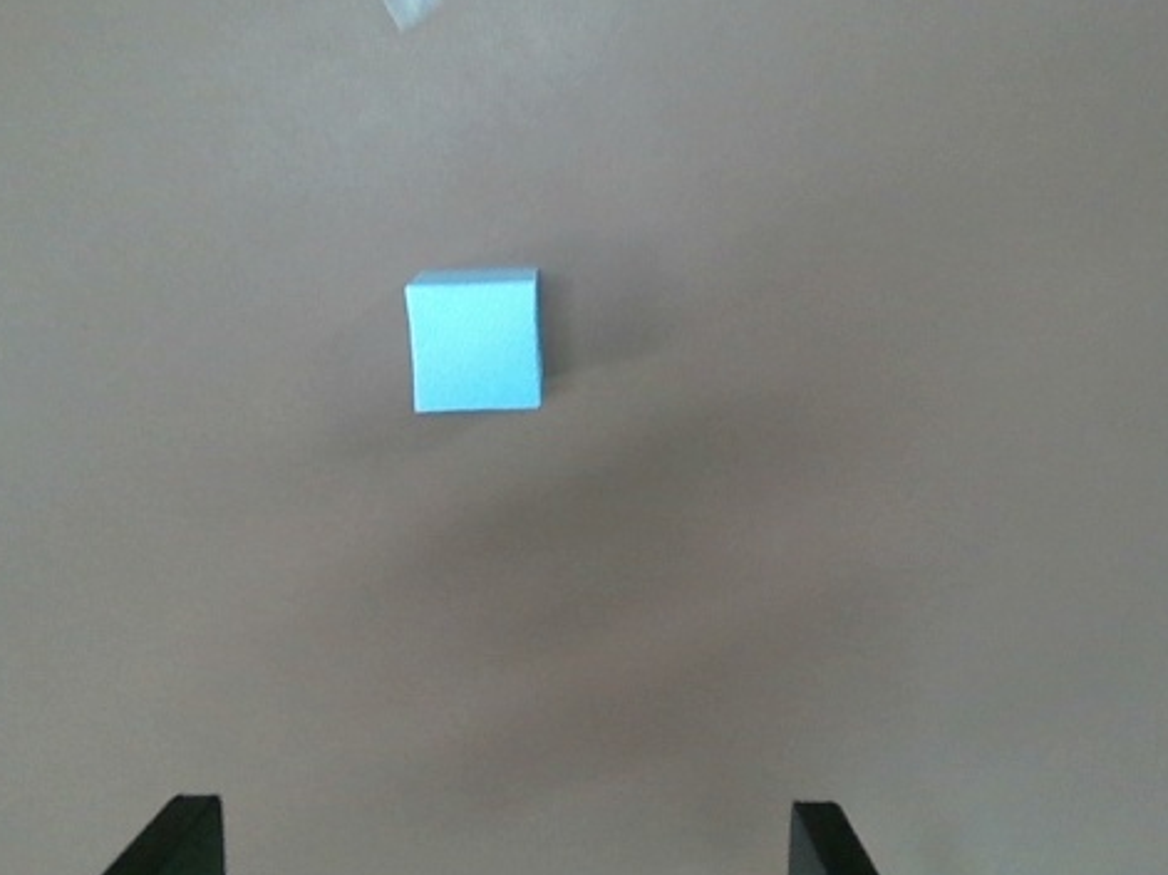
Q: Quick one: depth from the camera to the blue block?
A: Roughly 44 cm.
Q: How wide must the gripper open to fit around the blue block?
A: Roughly 6 cm.
